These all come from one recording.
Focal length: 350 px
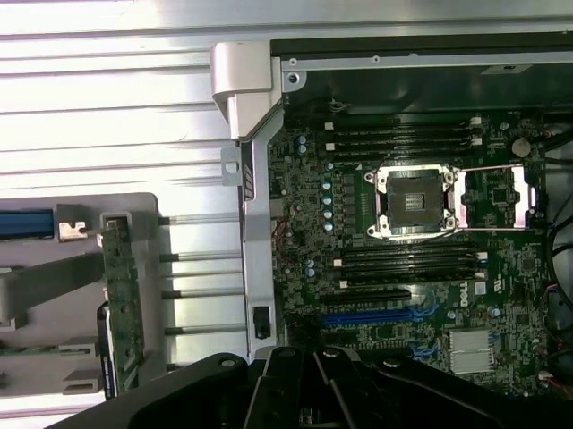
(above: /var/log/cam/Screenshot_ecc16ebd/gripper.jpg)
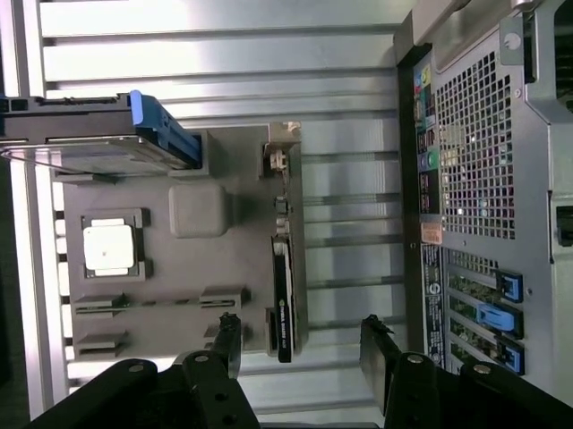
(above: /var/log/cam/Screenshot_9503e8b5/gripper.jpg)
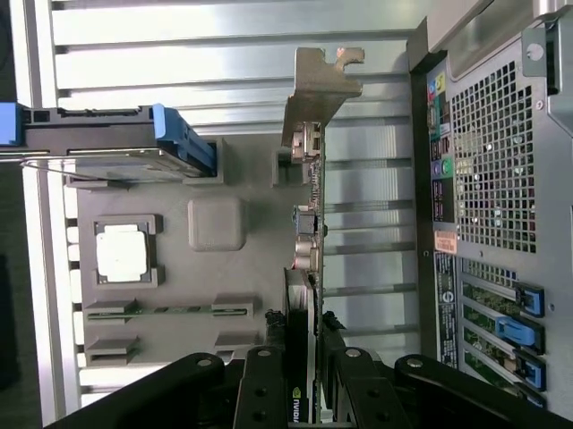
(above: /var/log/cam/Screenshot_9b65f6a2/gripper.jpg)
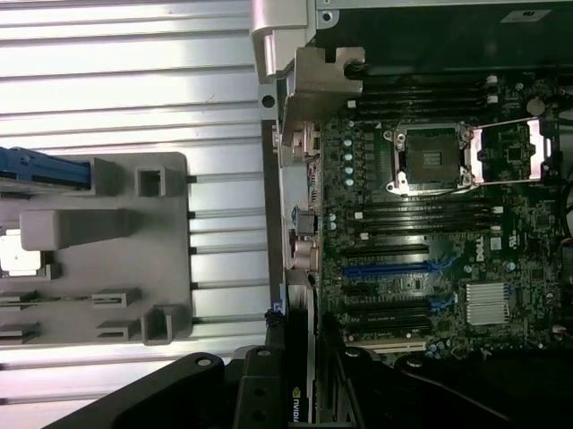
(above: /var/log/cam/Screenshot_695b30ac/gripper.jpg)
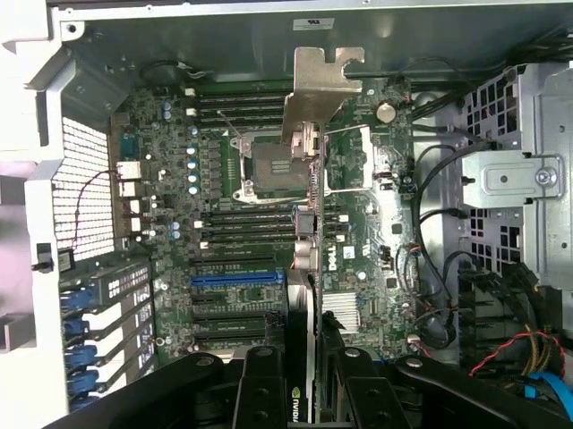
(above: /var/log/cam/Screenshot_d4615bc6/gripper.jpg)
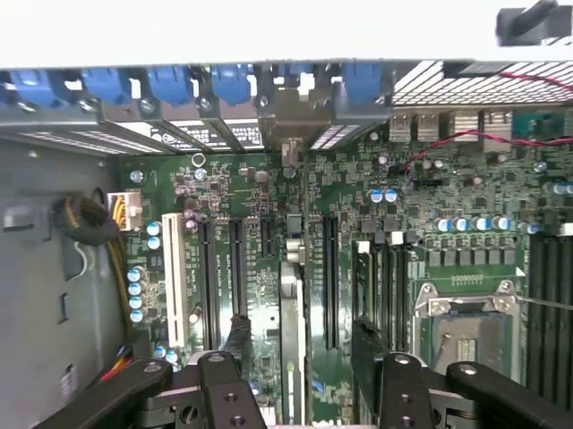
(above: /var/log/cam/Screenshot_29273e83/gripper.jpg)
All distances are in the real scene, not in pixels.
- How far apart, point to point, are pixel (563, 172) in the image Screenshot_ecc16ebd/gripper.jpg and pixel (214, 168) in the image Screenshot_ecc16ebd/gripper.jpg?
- Measured in 3D, the distance from pixel (563, 172) in the image Screenshot_ecc16ebd/gripper.jpg to pixel (214, 168) in the image Screenshot_ecc16ebd/gripper.jpg is 37.7 centimetres.
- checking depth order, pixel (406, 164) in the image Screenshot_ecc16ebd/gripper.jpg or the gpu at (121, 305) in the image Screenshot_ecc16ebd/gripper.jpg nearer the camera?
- Of the gpu at (121, 305) in the image Screenshot_ecc16ebd/gripper.jpg and pixel (406, 164) in the image Screenshot_ecc16ebd/gripper.jpg, the one nearer the lens is the gpu at (121, 305) in the image Screenshot_ecc16ebd/gripper.jpg.
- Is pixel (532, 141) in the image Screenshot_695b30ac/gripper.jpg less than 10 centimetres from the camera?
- No
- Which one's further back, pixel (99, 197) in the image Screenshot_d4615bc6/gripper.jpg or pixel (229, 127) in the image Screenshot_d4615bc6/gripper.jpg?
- Of pixel (99, 197) in the image Screenshot_d4615bc6/gripper.jpg and pixel (229, 127) in the image Screenshot_d4615bc6/gripper.jpg, the more distant from the viewpoint is pixel (229, 127) in the image Screenshot_d4615bc6/gripper.jpg.
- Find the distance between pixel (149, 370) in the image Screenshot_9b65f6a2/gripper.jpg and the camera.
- The distance from the camera to pixel (149, 370) in the image Screenshot_9b65f6a2/gripper.jpg is 33.1 centimetres.
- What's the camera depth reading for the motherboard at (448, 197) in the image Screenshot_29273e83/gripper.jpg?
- The distance between the lens and the motherboard at (448, 197) in the image Screenshot_29273e83/gripper.jpg is 23.7 centimetres.
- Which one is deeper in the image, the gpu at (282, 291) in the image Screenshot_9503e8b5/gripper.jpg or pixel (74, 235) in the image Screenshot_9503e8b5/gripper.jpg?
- Looking at pixel (74, 235) in the image Screenshot_9503e8b5/gripper.jpg and the gpu at (282, 291) in the image Screenshot_9503e8b5/gripper.jpg, the one further back is pixel (74, 235) in the image Screenshot_9503e8b5/gripper.jpg.
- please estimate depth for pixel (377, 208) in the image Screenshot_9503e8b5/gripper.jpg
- The distance from the camera to pixel (377, 208) in the image Screenshot_9503e8b5/gripper.jpg is 33.5 centimetres.
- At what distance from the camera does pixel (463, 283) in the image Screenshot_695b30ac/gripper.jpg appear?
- From where the picture was taken, pixel (463, 283) in the image Screenshot_695b30ac/gripper.jpg is about 38.1 centimetres away.
